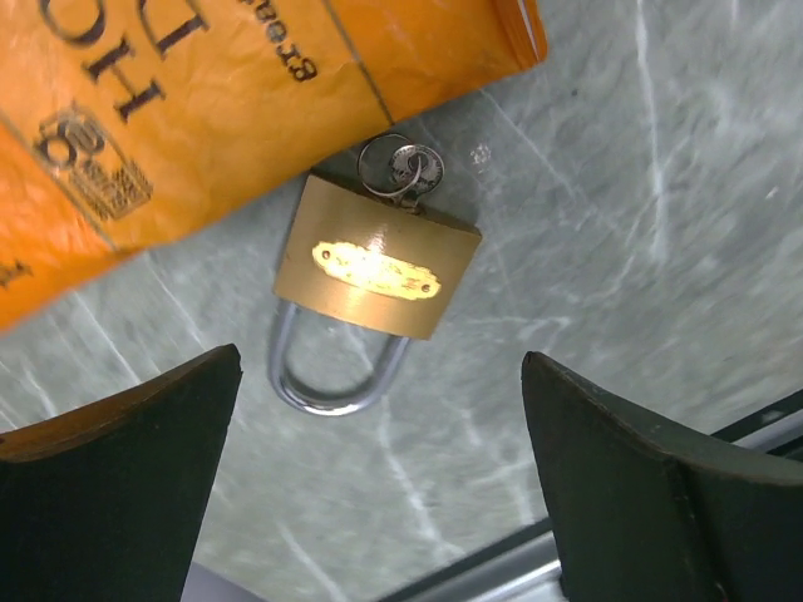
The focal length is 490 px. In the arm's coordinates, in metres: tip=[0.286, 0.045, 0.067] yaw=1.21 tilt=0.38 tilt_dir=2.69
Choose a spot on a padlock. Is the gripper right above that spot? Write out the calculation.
Padlock: pixel (372, 264)
Spot straight below the gripper: (381, 293)
Error right in the picture ≈ -0.004 m
Error up in the picture ≈ 0.013 m
Picture right, in the arm's axes = (cos(yaw), sin(yaw)) = (cos(1.21), sin(1.21)) = (0.353, 0.936)
Picture up, in the arm's axes = (-sin(yaw), cos(yaw)) = (-0.936, 0.353)
Move = error right × picture right + error up × picture up = -0.004 × (0.353, 0.936) + 0.013 × (-0.936, 0.353) = (-0.014, 0.001) m
Target = tip + move = (0.286, 0.045) + (-0.014, 0.001) = (0.272, 0.046) m
Length of the move = √((-0.014)² + 0.001²) = 0.014 m
Lined up (within 0.02 m)? 0.014 < 0.02, so yes
